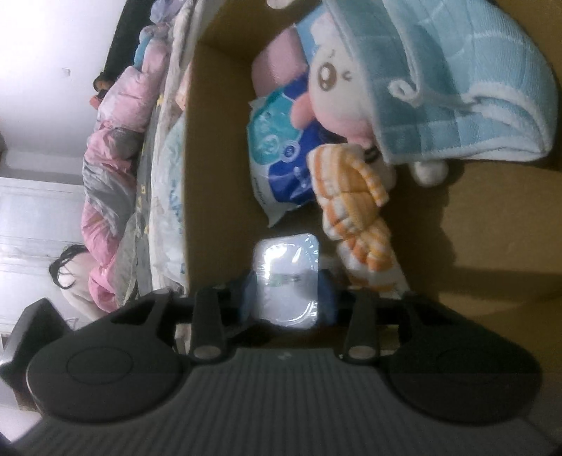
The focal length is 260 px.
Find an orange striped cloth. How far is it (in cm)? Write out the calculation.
Pixel: (352, 195)
Edge pixels: (323, 226), (379, 212)
Apparent span = sqrt((379 - 323)**2 + (226 - 212)**2) = 58 px
Actual span ~ 3.8 cm
Depth = focal length * actual span / apparent span = 260 * 3.8 / 58 = 17.0 cm
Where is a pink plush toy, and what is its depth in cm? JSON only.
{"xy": [336, 99], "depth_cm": 15.4}
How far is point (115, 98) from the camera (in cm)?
91.4
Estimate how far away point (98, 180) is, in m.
1.037
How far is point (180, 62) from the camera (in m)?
0.704
